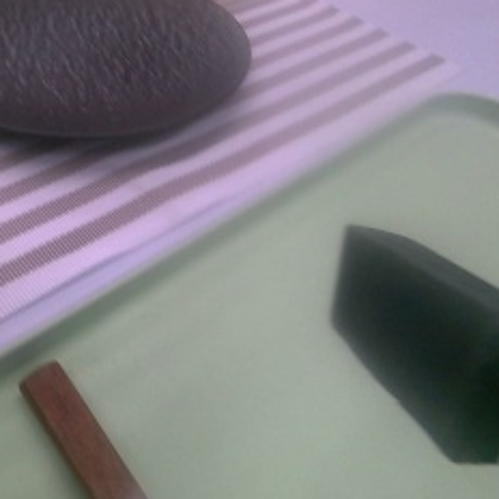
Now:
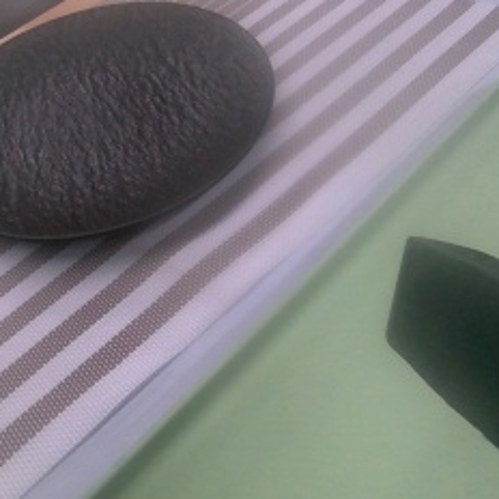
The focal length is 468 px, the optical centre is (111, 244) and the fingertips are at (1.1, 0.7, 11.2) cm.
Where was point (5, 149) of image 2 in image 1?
out of view
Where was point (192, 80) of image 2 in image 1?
[180, 48]
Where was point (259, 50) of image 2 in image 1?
[242, 34]
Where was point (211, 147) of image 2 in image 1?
[189, 99]
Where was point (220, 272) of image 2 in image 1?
[176, 196]
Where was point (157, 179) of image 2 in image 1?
[136, 114]
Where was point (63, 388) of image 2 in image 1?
[27, 258]
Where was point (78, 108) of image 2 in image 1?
[73, 49]
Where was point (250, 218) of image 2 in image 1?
[206, 163]
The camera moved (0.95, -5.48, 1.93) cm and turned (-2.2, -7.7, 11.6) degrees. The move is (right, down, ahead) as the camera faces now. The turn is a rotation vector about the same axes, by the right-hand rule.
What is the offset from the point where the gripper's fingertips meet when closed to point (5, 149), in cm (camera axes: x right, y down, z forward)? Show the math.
Match in image 1: out of view, so can't triangulate
Depth ~ 27.9 cm
Right of the camera = (x - centre x) * depth / focal length = (5 - 111) * 27.9 / 468 = -6.3 cm
Down from the camera = (y - centre y) * depth / focal length = (149 - 244) * 27.9 / 468 = -5.7 cm
Offset = (right, down, depth) - fingertips = (-6.3, -5.7, 27.9) - (1.1, 0.7, 11.2) = (-7.4, -6.4, 16.7) cm
Between the fingers? no
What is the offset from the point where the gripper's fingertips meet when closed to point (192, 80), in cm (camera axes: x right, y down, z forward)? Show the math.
Match in image 1: (180, 48)
Lens distortion: small
Corrected for the turn = (180, 48) rotated by (2.2, 7.7, -11.6) degrees = (202, 5)
Disparity in y = 5 - 80 = -75 px
Pixels from centre = 5 - 244 = -239 px
Depth = (focal length * move down - pixels from centre * move ahead) / disparity = (468 * (-5.48) - (-239) * 1.93) / (-75) = (-2564.64 - (-461.27)) / (-75) = -2103.37 / (-75) = 28.0 cm
Right of the camera = (x - centre x) * depth / focal length = (192 - 111) * 28.0 / 468 = 4.8 cm
Down from the camera = (y - centre y) * depth / focal length = (80 - 244) * 28.0 / 468 = -9.8 cm
Offset = (right, down, depth) - fingertips = (4.8, -9.8, 28.0) - (1.1, 0.7, 11.2) = (3.7, -10.5, 16.8) cm
Between the fingers? no
